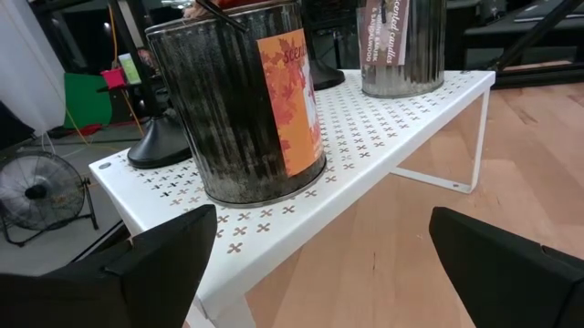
Q1. How does the arm need to move the fingertips, in the gripper frame, to reach the tin can at (235, 72)?
A1. left: 3.4 cm, up: 5.1 cm, forward: 3.0 cm

Q2. What forward advance puts the fingertips level with the orange paper tag at (283, 48)?
A2. 3.9 cm

Q3. To have my jaws aim straight at the orange paper tag at (283, 48), which way in my camera view: up or down?
A3. up

Q4. For alignment with the orange paper tag at (283, 48), what lateral step should the arm take?
A4. left: 1.5 cm

